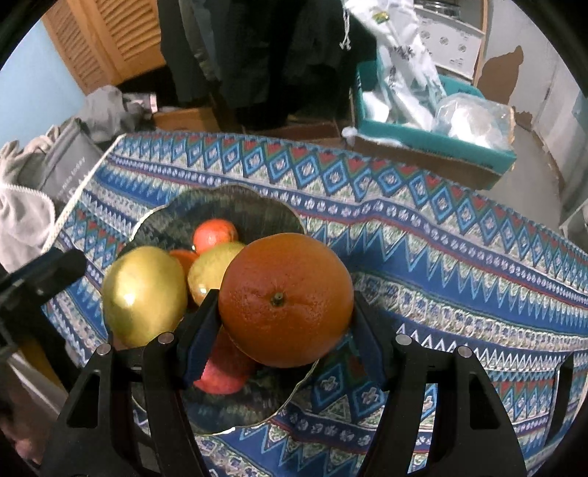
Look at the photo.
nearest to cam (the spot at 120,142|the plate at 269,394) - The plate at 269,394.
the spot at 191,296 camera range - 15.9 cm.
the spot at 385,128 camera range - 31.6 cm.
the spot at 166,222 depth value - 25.9 cm.
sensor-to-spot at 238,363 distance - 14.4 cm.
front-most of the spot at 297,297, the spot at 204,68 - The spot at 297,297.
